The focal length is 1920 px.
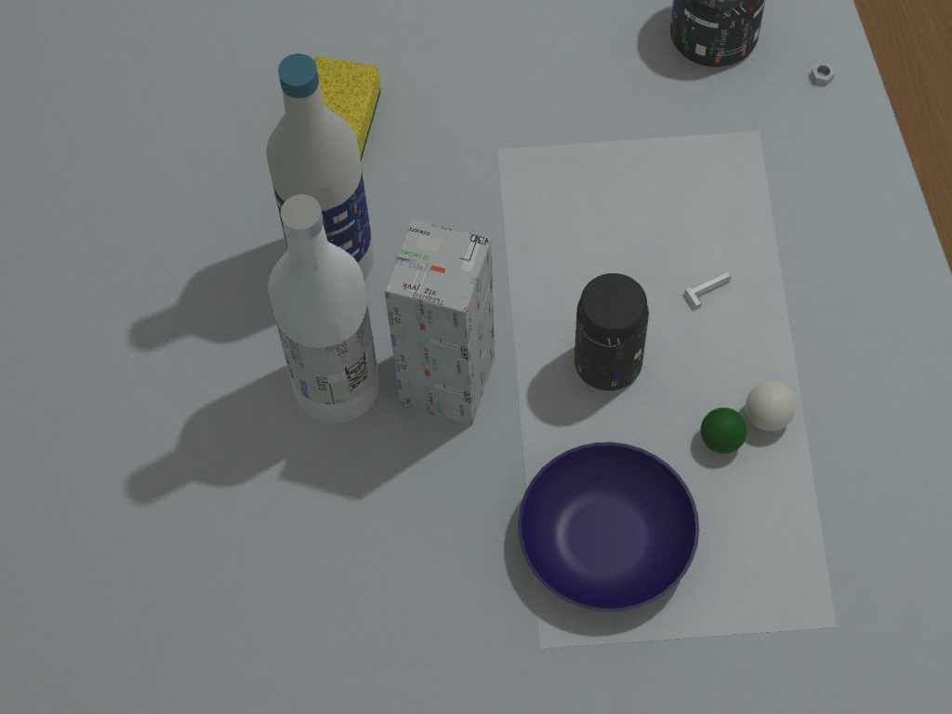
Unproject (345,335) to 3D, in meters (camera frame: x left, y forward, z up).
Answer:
(0.105, 1.539, 0.018)

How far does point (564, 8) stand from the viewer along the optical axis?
1865 millimetres

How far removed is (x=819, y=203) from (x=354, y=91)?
441mm

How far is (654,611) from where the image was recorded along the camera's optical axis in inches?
62.86

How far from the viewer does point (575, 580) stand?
1602mm

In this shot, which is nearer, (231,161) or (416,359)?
(416,359)

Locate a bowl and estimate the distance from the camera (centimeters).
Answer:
[608, 526], 162.6 centimeters

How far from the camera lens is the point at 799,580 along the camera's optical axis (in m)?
1.606

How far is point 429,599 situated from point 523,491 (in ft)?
0.411

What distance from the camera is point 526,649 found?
1585 millimetres

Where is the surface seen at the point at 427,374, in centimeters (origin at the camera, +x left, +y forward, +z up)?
(4.1, 160.6, -1.4)

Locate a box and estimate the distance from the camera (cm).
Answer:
(442, 320), 150.5 cm

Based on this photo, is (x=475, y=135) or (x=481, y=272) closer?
(x=481, y=272)

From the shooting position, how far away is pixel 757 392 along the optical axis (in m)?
1.640

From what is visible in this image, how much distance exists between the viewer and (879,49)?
280.6 cm

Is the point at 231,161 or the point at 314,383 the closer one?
the point at 314,383

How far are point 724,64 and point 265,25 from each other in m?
0.444

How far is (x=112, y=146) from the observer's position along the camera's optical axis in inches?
71.17

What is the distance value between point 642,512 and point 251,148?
51.1 cm
